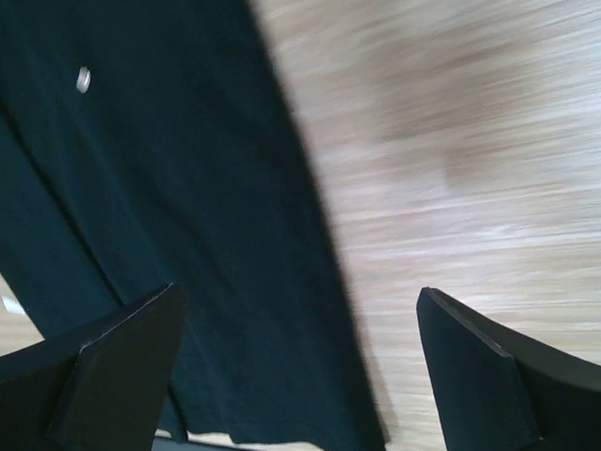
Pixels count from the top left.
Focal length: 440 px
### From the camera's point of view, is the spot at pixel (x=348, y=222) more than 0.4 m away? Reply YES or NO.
NO

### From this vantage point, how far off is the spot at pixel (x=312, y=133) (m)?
0.195

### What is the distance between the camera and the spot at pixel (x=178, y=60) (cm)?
19.9

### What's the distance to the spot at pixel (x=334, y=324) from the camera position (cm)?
23.6

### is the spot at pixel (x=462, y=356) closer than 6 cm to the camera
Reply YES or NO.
NO

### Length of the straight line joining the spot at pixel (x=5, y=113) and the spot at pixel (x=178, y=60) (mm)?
132

